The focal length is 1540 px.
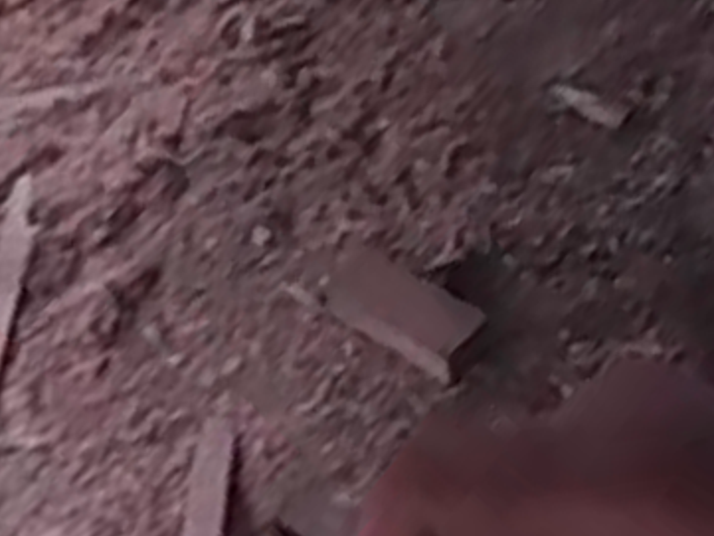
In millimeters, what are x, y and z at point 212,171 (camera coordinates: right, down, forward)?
(-103, -70, 1133)

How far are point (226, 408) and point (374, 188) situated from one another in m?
0.200

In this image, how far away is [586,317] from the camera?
97.4 centimetres

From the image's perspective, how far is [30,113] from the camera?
1.225 metres

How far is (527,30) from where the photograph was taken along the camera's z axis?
118.0 cm

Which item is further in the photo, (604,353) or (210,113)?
(210,113)

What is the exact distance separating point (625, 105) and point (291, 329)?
0.991 feet

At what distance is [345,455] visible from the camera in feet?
3.095

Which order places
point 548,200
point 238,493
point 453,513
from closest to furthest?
1. point 453,513
2. point 238,493
3. point 548,200

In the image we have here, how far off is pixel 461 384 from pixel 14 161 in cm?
41.8

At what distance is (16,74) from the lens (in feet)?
4.190

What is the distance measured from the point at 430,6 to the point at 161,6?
0.760 ft

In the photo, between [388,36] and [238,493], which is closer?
[238,493]

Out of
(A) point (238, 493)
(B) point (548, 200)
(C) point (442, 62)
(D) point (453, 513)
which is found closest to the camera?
(D) point (453, 513)

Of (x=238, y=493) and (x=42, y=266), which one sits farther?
(x=42, y=266)

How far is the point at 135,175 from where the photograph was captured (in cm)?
114.3

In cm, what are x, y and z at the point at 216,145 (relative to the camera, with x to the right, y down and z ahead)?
(-10.1, -8.9, 114.7)

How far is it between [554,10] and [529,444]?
0.970 metres

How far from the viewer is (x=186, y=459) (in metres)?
0.973

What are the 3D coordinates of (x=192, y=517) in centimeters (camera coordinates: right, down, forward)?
(-9.8, 15.1, 94.0)

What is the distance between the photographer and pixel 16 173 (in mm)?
1172

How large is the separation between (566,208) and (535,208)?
0.85 inches

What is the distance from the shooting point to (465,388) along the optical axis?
96.8cm
